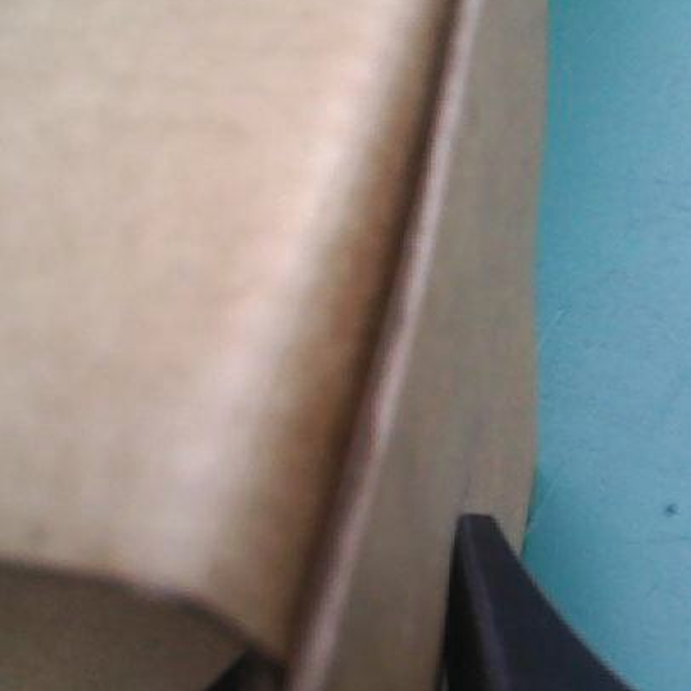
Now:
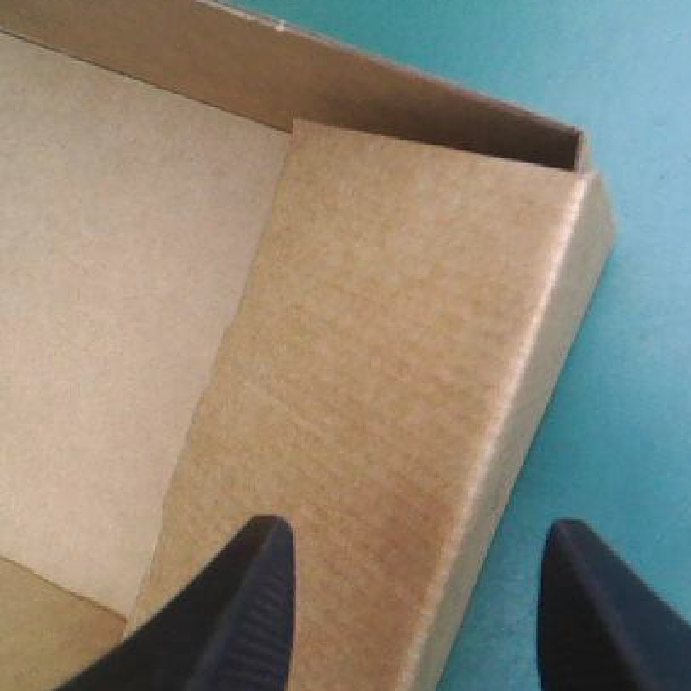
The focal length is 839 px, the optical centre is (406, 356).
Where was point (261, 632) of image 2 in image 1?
on the gripper
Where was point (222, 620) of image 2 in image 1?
on the gripper
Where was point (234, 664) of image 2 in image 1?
on the gripper
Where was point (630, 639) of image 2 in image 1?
on the gripper
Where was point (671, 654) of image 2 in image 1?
on the gripper
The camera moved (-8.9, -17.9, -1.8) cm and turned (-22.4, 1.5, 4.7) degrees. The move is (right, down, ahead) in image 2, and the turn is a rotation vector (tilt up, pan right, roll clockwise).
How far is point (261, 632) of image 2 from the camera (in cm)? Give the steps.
In image 1: it moves with the camera, so can't triangulate
Depth ≈ 9.8 cm
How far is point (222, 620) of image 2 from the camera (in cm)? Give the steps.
In image 1: it moves with the camera, so can't triangulate
Depth ≈ 8.8 cm
